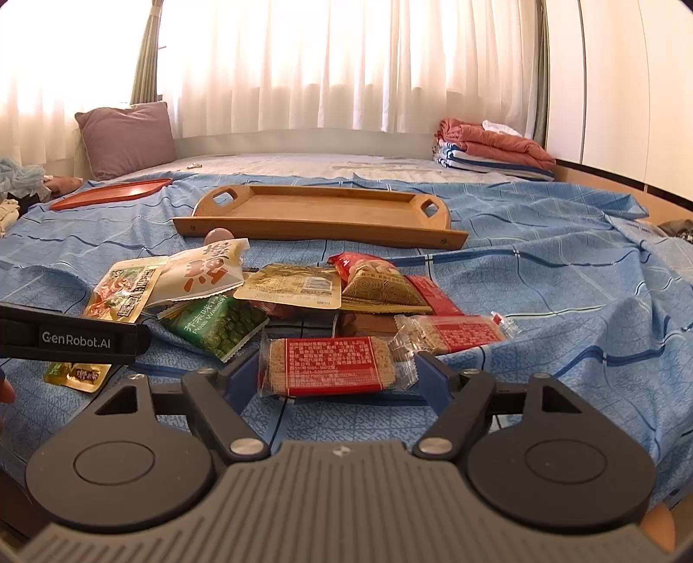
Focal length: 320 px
Is the mauve pillow located at x=126, y=139 farther from the camera than the red-gold packet located at x=377, y=282, or is it the other way around?
the mauve pillow

From this vantage point, how far off is pixel x=276, y=139?
approximately 165.3 cm

Give me the depth of the red cracker packet located at x=329, y=366.
approximately 15.6 cm

What's nearer the camera in this picture, pixel x=136, y=147 or the tan packet located at x=290, y=286?
the tan packet located at x=290, y=286

